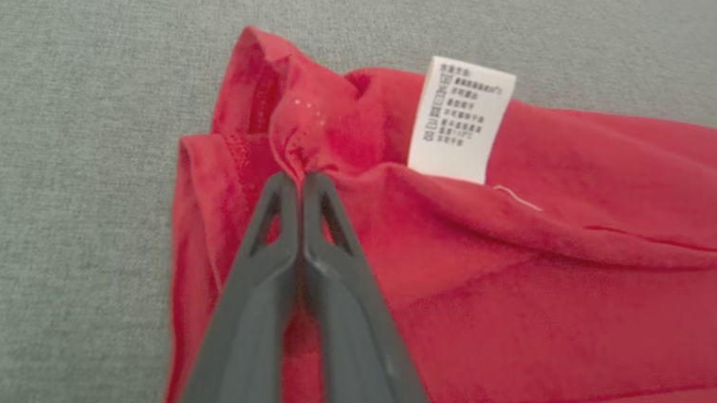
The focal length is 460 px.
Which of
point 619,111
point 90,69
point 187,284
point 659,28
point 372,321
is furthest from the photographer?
point 659,28

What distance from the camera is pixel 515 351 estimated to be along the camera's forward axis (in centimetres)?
14.2

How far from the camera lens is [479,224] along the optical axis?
152 millimetres

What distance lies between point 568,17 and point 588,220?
0.150 meters

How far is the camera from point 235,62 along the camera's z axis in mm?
150

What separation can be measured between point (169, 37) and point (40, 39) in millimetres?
44

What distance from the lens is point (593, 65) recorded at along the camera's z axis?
245 mm

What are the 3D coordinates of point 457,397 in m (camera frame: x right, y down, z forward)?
(0.026, 0.052, 0.129)

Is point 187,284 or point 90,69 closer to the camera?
point 187,284

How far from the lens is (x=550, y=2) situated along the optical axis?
0.899 feet

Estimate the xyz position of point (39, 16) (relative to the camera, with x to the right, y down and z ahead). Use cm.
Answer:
(-11.3, -6.6, 14.2)

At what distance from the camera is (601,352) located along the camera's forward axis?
152 mm

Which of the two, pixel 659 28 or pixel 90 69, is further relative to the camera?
pixel 659 28

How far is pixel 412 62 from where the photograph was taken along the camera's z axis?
0.636 ft

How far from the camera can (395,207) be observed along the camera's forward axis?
0.476 ft

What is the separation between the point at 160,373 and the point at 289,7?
15.0cm

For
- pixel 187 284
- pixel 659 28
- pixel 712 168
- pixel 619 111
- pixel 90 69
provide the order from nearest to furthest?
pixel 187 284
pixel 90 69
pixel 712 168
pixel 619 111
pixel 659 28

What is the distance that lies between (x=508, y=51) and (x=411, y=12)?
0.050m

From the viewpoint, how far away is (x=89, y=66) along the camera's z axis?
0.456 ft

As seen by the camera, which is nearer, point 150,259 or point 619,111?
point 150,259

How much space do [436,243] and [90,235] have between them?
10.2 cm

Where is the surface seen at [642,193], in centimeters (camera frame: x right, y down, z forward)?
(10.4, -0.3, 18.5)

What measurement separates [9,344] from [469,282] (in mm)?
127
